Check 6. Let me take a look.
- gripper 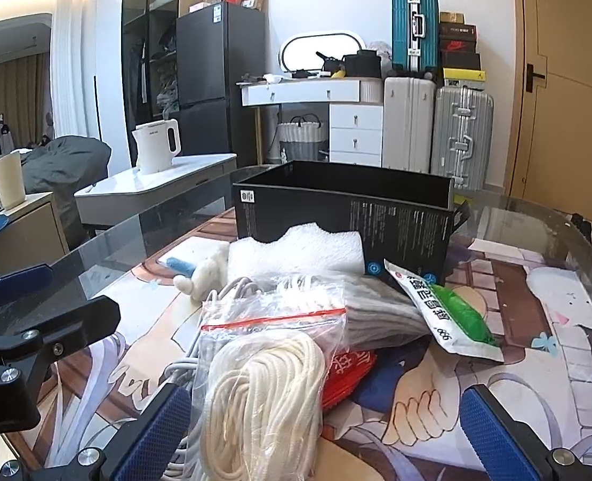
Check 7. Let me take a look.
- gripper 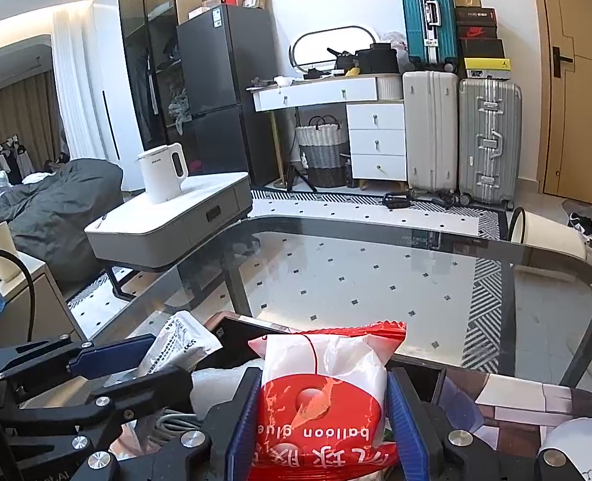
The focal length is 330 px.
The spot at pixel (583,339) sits 25 cm from the camera.
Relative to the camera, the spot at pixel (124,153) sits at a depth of 304 cm.
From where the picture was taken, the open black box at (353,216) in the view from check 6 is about 24 cm away.
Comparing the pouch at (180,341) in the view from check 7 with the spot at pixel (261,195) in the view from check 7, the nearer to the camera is the pouch at (180,341) in the view from check 7.
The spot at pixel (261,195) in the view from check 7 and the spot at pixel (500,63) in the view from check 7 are 176 cm apart.
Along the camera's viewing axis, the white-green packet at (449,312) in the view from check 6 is 18 cm out.
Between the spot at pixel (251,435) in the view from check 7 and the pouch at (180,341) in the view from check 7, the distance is 9 cm.
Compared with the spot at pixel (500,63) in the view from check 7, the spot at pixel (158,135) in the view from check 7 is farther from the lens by 140 cm.
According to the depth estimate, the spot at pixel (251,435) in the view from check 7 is 9 cm from the camera.
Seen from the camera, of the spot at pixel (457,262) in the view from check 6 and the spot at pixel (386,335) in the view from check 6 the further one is the spot at pixel (457,262) in the view from check 6.
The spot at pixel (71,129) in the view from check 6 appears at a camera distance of 286 cm.
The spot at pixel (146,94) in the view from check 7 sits 258 cm from the camera.
